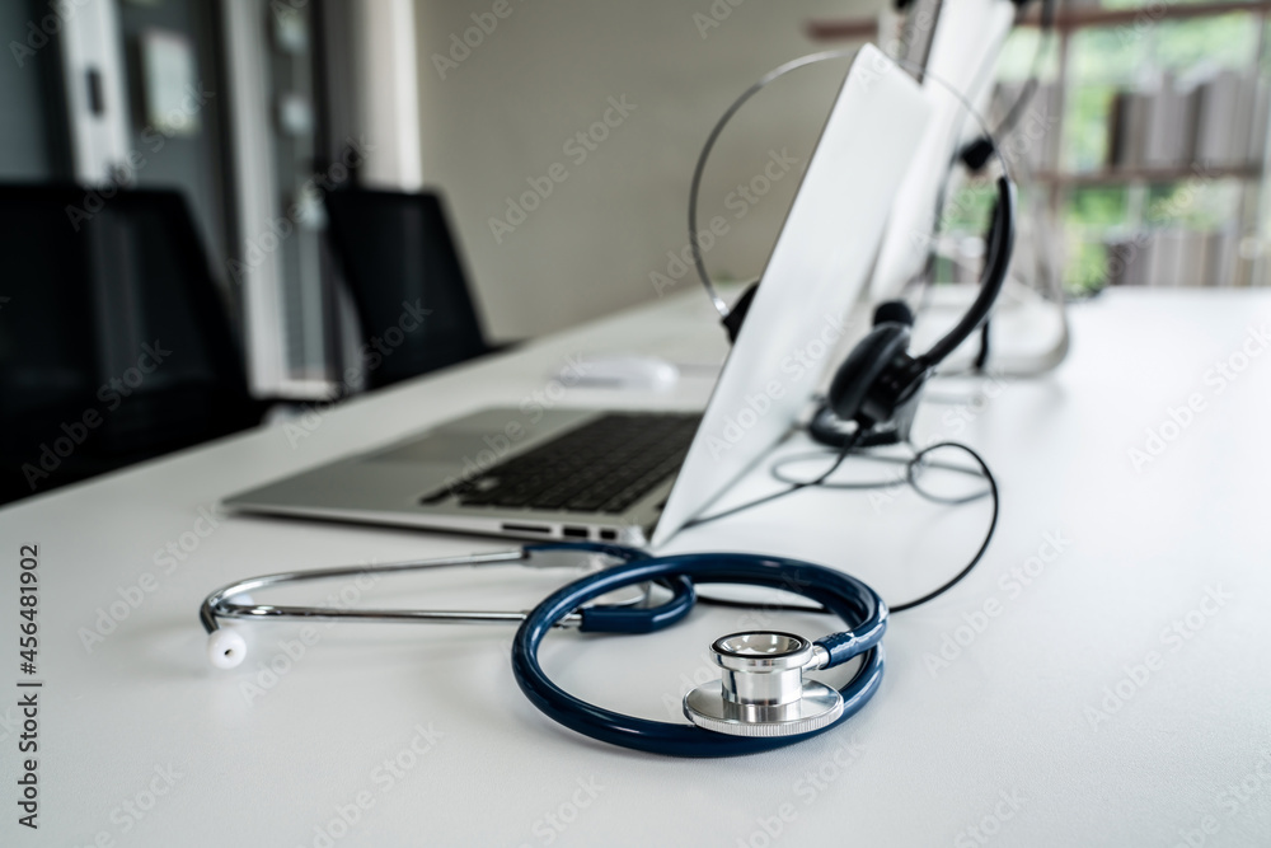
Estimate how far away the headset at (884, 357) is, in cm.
62.5
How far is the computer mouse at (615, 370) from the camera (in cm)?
115.7
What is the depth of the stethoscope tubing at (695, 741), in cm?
38.5
